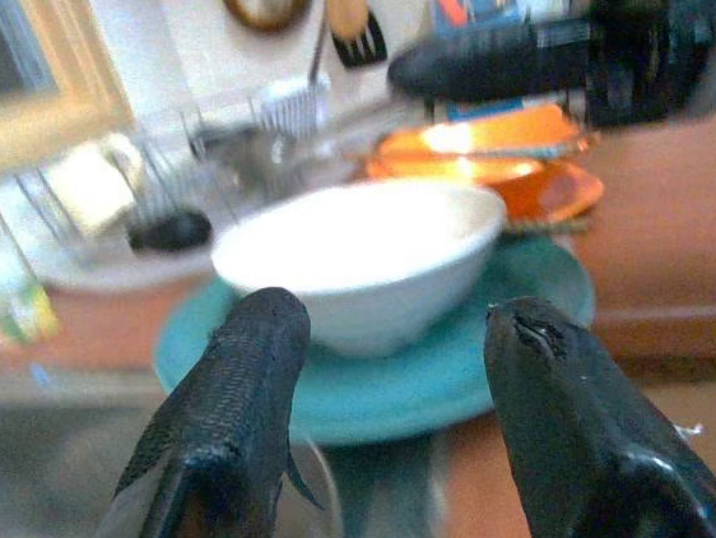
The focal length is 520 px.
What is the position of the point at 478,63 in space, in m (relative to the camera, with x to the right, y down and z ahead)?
(0.046, -0.079, 0.199)

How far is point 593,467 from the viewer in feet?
0.20

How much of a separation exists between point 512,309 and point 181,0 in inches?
34.89

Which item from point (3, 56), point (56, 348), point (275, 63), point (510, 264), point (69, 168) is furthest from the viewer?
point (275, 63)

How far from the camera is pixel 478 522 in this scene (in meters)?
0.19

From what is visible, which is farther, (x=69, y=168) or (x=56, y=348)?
(x=69, y=168)

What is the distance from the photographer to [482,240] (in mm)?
230

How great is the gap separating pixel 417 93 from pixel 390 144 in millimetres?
291

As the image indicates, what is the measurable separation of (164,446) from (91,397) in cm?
30.9

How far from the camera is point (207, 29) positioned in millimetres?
821

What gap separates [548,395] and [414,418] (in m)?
0.12

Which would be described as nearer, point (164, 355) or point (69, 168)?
point (164, 355)

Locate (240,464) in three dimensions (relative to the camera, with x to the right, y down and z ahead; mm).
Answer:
(-14, 23, 60)

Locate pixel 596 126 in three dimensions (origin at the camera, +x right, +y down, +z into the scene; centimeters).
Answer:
(9.7, -5.7, 21.1)

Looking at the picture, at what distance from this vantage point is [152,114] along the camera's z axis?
77.1 cm

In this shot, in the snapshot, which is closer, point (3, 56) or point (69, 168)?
point (69, 168)

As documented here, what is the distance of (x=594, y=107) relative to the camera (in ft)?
0.67

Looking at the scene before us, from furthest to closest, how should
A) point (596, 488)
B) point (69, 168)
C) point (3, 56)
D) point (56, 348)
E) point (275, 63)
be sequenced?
point (275, 63) → point (3, 56) → point (69, 168) → point (56, 348) → point (596, 488)

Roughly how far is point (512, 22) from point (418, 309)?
12.2cm

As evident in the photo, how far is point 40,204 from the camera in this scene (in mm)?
544

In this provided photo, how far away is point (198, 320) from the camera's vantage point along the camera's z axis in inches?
12.04

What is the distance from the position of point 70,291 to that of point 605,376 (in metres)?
0.52

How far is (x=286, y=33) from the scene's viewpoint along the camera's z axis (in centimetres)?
80.4
